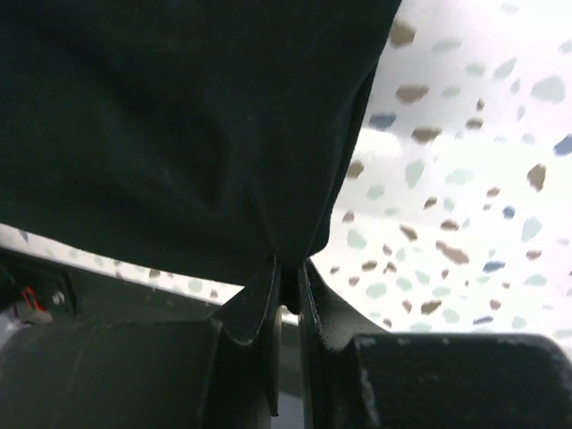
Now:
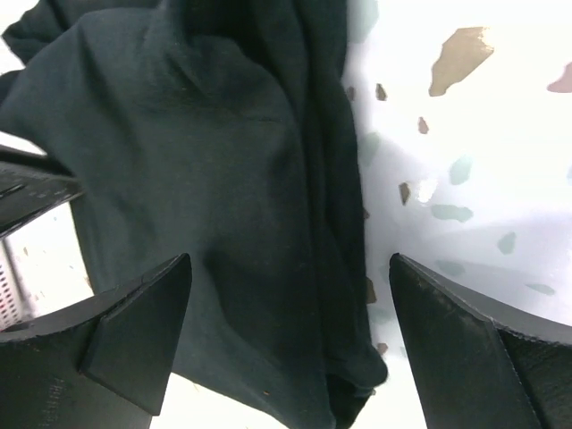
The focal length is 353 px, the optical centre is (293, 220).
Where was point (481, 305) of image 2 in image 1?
on the gripper
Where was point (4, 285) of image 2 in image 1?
out of view
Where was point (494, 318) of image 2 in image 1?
on the gripper
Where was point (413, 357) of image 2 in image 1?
on the gripper
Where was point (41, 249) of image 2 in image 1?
out of view
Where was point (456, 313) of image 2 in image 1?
on the gripper
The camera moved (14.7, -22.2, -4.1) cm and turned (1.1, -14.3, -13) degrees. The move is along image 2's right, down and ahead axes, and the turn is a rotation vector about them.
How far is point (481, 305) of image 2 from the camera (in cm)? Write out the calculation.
Match in image 1: it moves with the camera, so can't triangulate
Estimated depth ≈ 8.8 cm
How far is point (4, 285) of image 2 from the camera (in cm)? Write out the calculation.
Match in image 1: out of view, so can't triangulate
Estimated depth ≈ 51.4 cm
